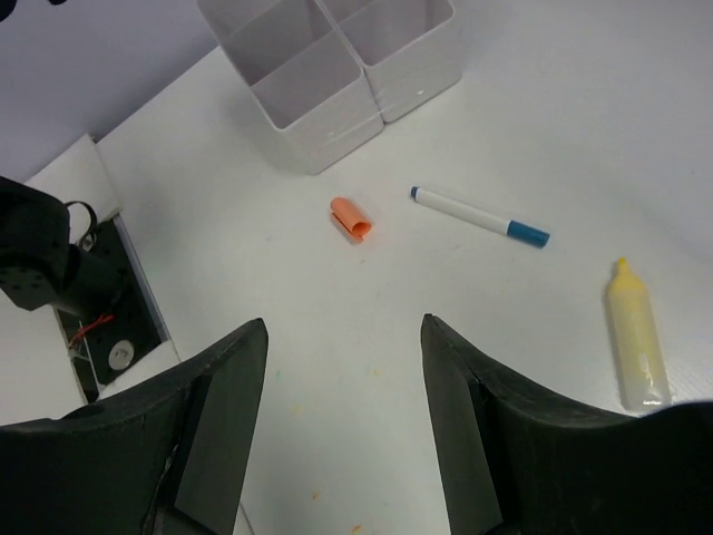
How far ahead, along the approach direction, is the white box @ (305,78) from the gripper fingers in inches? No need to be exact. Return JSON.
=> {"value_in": 12}
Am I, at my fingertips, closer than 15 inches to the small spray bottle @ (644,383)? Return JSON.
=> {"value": true}
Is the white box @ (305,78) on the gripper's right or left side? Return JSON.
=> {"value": "left"}
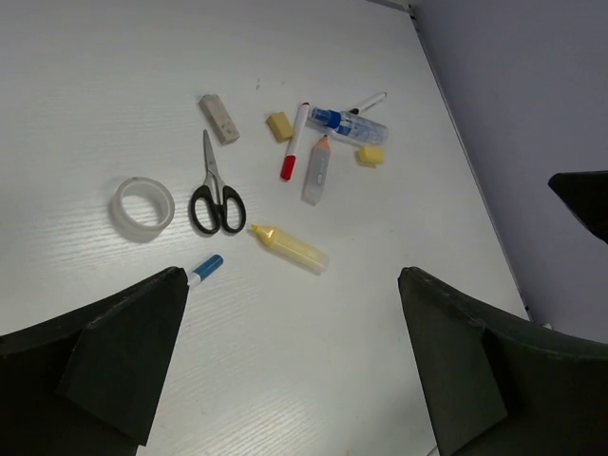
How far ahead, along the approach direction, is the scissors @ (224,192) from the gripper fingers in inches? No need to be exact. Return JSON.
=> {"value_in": 8}
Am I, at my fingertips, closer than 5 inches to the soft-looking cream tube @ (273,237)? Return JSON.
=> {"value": false}
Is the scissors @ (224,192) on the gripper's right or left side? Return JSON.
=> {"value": "left"}
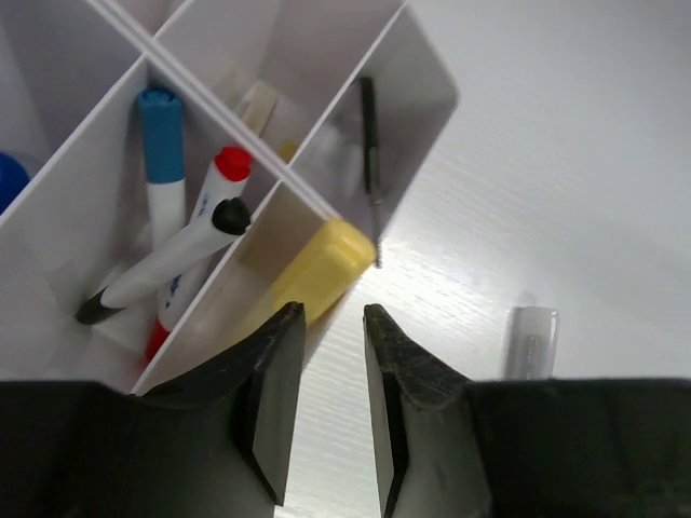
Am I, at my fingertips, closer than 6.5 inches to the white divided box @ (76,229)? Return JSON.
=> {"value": true}
